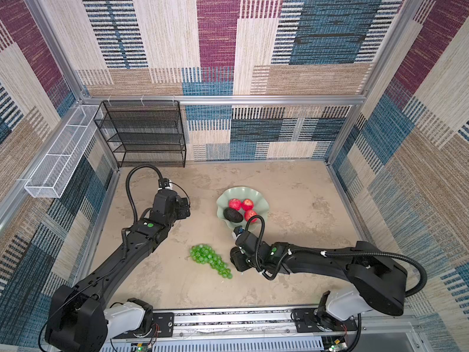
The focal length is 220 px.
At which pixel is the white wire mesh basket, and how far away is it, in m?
(49, 180), 0.713 m
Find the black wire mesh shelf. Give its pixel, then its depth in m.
(138, 133), 1.121 m
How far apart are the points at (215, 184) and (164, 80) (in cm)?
52.8
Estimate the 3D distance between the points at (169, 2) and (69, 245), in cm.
92.8
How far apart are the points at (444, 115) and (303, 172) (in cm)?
60.5
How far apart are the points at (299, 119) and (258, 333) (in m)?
0.916
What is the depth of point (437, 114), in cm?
66.0
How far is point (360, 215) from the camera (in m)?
1.035
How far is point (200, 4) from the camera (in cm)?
71.2
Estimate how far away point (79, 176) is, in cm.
95.1
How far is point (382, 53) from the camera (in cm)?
83.5
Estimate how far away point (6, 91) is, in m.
0.614
